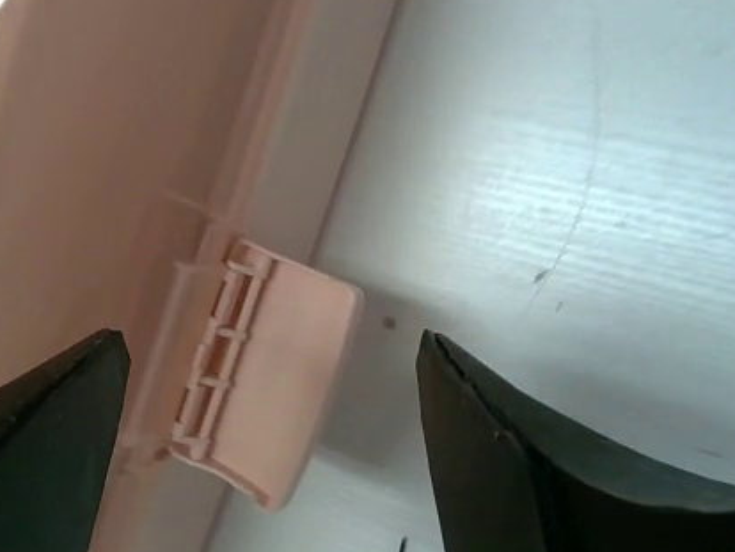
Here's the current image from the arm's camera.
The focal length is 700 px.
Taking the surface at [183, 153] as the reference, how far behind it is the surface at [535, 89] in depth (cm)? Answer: 8.6 cm
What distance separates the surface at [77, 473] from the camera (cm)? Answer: 11.5 cm
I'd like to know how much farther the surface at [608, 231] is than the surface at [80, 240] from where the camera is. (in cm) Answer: 9.7 cm
